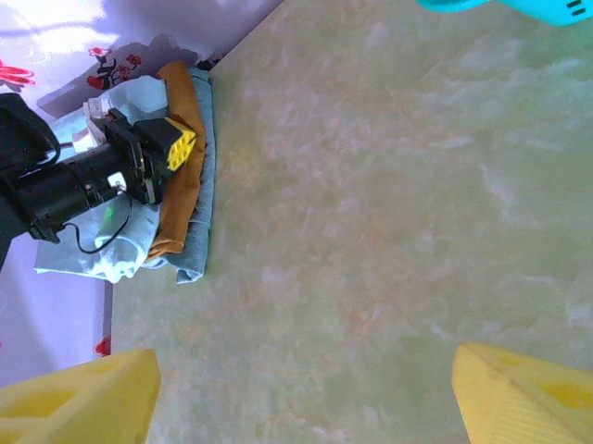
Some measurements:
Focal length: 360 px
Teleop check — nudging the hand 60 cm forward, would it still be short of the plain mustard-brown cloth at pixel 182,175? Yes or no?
no
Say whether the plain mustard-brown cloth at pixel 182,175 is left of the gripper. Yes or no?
yes
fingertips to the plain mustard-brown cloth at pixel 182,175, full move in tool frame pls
left: 14.5 cm, down: 6.1 cm and forward: 35.9 cm
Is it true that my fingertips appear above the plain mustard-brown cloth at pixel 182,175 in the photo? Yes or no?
no
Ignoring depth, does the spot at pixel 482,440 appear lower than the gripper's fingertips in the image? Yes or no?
yes
